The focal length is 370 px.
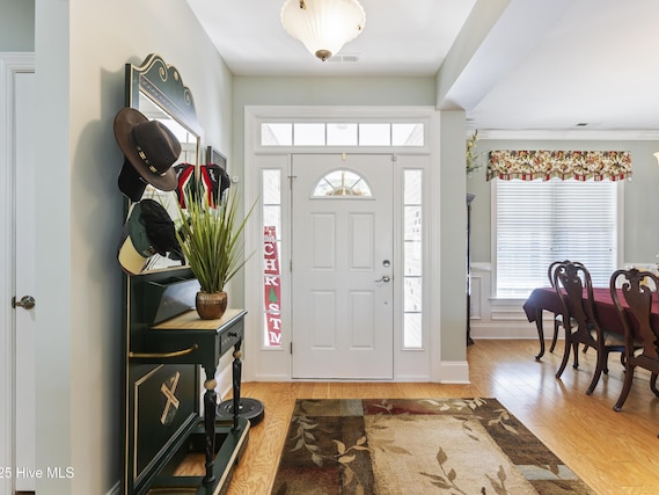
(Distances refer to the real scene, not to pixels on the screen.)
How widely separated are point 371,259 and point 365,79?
64.7 inches

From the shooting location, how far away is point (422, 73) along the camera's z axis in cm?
327

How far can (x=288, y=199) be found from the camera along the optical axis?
3.35 meters

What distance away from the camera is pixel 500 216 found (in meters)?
4.84

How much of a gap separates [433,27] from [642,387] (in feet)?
11.5

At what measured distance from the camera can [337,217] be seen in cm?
334

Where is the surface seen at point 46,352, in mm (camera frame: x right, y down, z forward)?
(-1020, 381, 1359)

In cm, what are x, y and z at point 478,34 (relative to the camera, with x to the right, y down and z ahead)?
(93, -132, 224)

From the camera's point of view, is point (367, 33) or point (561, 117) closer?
point (367, 33)

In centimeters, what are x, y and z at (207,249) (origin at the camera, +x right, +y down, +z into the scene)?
(-61, 1, 186)

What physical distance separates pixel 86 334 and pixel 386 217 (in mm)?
2461

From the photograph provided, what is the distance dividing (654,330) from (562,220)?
2692 millimetres

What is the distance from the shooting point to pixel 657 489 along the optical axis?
182 cm

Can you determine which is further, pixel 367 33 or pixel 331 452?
pixel 367 33

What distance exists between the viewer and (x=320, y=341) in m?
3.37

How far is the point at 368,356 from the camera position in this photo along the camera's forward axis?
132 inches

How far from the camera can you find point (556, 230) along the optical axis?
15.8 ft

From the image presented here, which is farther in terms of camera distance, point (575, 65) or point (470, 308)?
point (470, 308)

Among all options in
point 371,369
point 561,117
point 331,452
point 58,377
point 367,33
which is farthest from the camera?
point 561,117

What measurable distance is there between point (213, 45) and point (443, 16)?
1.72m

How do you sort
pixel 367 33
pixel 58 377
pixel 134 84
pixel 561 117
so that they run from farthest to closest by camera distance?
pixel 561 117 > pixel 367 33 > pixel 134 84 > pixel 58 377

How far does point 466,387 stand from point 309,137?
104 inches

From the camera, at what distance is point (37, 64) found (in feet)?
4.41
